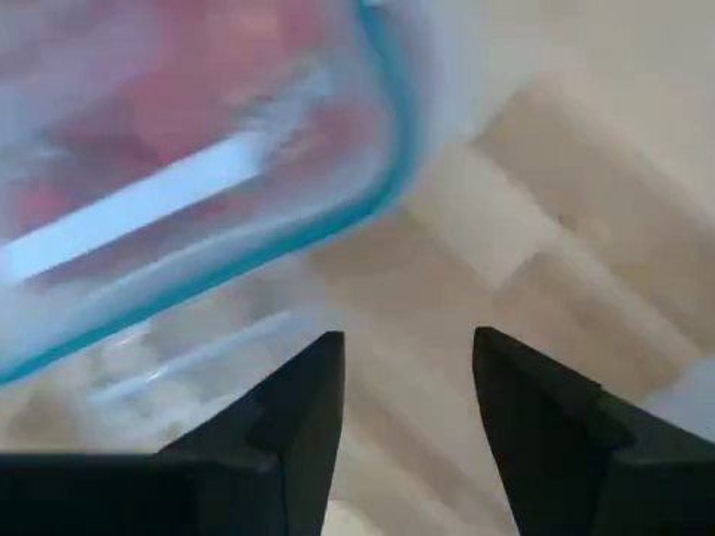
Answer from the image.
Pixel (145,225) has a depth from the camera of 23.0 cm.
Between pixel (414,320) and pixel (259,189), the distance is 9.1 cm.
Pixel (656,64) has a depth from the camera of 18.5 cm.
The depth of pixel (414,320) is 21.8 cm.
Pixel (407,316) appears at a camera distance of 21.8 cm.
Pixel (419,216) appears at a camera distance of 21.0 cm.
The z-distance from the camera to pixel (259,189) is 21.9 cm.
